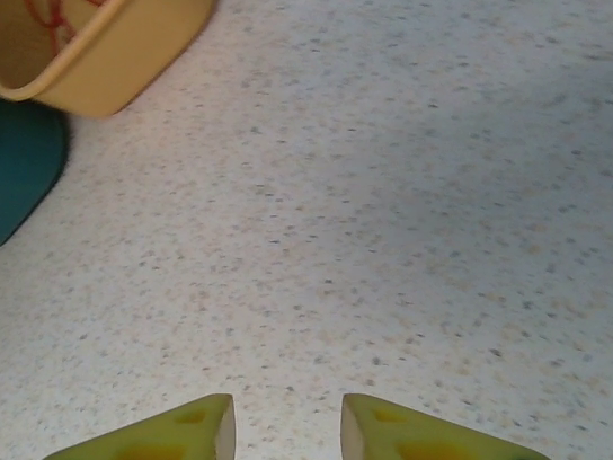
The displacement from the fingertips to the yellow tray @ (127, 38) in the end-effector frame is 9.1 cm left, 7.1 cm up and 21.4 cm forward.
